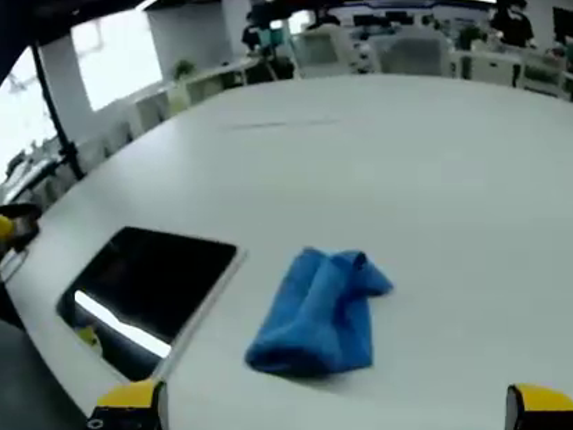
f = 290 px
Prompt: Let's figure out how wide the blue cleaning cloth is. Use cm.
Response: Something like 7.2 centimeters.

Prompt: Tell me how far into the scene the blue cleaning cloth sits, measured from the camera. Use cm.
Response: It's roughly 16.2 centimeters from the lens.

